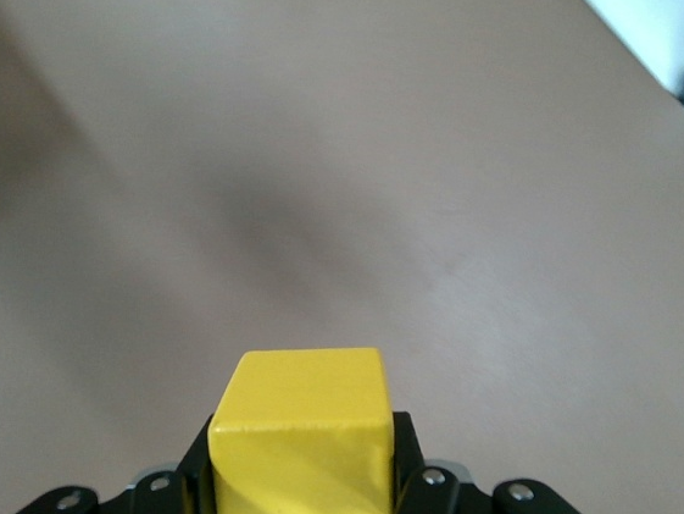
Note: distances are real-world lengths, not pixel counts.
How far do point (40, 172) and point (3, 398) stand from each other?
0.205 m

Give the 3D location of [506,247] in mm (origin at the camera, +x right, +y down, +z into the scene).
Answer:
(132, -8, 377)

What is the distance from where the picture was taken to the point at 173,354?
403 millimetres

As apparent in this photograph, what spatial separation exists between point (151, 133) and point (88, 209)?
8.6cm

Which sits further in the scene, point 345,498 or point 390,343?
point 390,343

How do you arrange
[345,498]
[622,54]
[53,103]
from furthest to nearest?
[53,103], [622,54], [345,498]

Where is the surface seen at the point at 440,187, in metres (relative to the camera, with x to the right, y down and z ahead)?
(0.079, -0.056, 0.380)

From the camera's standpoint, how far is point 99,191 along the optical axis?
403mm

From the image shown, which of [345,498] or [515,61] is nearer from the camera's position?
[345,498]

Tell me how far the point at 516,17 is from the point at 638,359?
0.286 m

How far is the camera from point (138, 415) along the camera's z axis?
0.407 m

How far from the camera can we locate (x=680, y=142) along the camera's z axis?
363mm

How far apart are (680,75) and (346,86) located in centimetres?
25.6

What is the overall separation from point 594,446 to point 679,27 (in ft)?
1.086

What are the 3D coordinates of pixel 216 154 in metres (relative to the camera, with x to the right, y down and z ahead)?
(-0.105, -0.085, 0.393)

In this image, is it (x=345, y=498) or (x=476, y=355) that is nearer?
(x=345, y=498)

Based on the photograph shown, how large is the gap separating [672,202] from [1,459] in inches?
24.03

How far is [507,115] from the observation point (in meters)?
0.373

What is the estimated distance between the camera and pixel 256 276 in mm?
395

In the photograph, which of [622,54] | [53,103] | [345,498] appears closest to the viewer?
[345,498]

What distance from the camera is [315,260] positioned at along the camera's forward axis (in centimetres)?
39.1

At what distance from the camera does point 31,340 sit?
1.355ft

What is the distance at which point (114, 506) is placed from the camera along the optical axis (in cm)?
11.2
